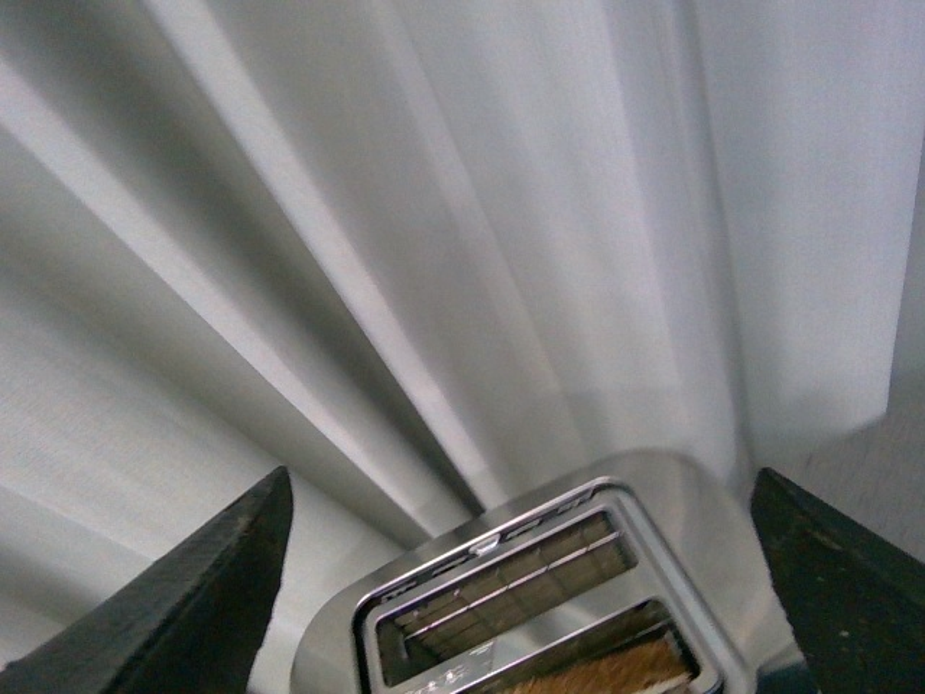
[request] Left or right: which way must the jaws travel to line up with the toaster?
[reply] Right
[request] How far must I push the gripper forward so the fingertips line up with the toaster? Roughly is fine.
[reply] 12 cm
